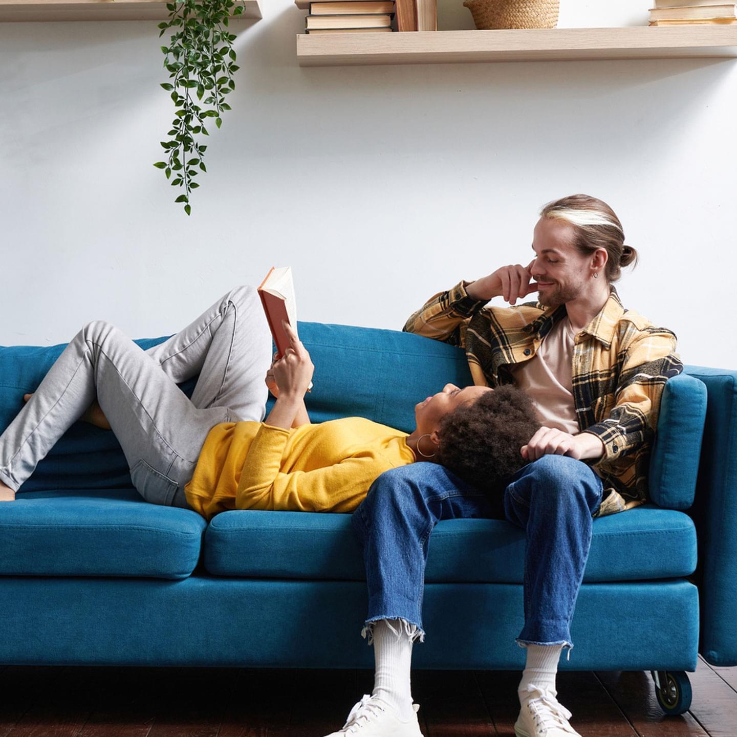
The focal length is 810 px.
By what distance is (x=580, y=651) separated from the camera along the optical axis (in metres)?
1.63

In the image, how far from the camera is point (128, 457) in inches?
74.6

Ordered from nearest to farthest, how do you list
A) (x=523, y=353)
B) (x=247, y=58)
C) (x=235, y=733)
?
(x=235, y=733), (x=523, y=353), (x=247, y=58)

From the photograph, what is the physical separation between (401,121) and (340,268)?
51 centimetres

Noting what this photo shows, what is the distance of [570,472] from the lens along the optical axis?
1.52 metres

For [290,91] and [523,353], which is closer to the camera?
[523,353]

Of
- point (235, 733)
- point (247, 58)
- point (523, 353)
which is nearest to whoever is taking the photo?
point (235, 733)

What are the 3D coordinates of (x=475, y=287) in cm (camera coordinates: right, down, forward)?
(29, -22, 221)

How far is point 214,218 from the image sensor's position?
2.67 metres

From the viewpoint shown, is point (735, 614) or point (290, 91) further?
point (290, 91)

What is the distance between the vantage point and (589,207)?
2.05 metres

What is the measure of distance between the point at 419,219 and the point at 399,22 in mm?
601

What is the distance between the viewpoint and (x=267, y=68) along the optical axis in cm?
263

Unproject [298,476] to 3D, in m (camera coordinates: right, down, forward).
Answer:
(-0.15, 0.23, 1.70)

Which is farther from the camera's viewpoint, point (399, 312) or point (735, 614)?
point (399, 312)

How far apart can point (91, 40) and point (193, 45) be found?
425mm

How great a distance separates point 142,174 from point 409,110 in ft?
2.93

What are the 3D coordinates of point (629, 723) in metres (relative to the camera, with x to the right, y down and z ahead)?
(0.53, 0.72, 1.64)

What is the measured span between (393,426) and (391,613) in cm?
78

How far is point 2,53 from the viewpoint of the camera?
2.65 m

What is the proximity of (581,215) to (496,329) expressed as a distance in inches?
14.5

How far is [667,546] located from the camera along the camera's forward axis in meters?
1.63

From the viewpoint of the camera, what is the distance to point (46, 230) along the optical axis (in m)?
2.68
